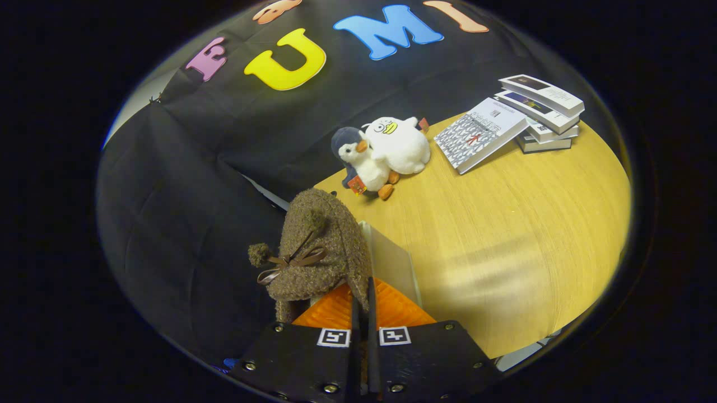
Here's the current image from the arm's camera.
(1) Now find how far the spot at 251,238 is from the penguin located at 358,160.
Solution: 778 mm
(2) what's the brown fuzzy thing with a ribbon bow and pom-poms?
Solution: a knitted hat
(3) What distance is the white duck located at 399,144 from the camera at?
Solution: 429 mm
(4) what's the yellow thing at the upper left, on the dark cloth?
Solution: a letter U
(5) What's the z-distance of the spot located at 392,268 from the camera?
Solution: 268 mm
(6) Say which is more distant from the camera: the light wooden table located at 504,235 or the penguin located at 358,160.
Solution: the penguin
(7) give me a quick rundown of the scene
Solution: Fisheye view over a light wooden table with plush toys and some books on it. Black cloth covers the left side and background, with big colorful letters on it. The gripper is at the bottom, with a brown fuzzy knitted item right at its fingers.
